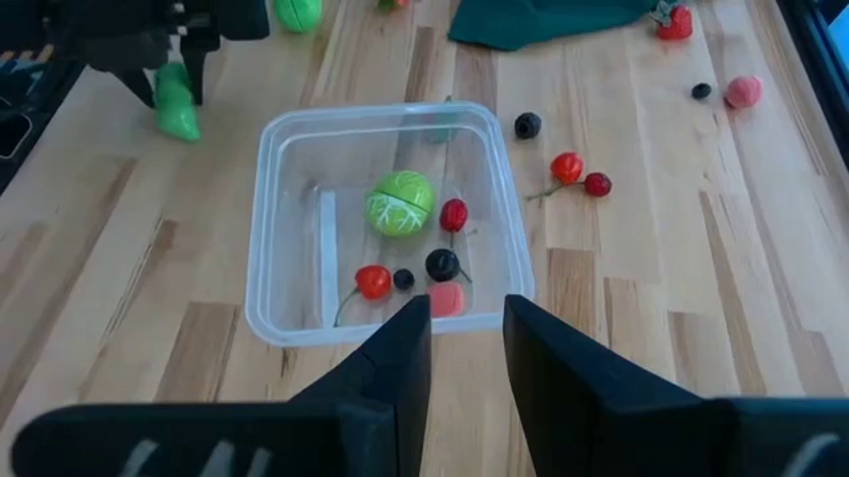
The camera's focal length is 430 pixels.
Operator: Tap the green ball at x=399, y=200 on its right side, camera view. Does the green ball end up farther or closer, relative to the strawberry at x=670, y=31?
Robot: farther
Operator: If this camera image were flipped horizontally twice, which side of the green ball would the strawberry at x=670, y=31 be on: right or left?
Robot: right
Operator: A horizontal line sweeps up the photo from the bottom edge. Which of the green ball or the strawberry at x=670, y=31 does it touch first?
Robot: the green ball
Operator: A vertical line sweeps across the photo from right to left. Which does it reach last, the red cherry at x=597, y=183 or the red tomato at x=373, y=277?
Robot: the red tomato
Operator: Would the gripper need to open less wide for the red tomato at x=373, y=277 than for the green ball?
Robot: yes
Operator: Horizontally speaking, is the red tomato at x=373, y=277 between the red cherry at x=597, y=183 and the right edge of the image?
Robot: no
